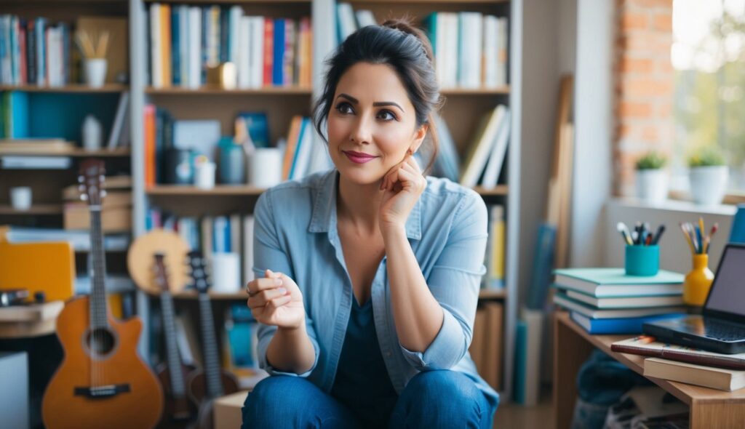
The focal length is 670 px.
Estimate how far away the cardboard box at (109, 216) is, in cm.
274.0
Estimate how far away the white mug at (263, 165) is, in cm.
276.0
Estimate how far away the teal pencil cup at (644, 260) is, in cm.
170.6
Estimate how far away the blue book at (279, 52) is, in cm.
275.8
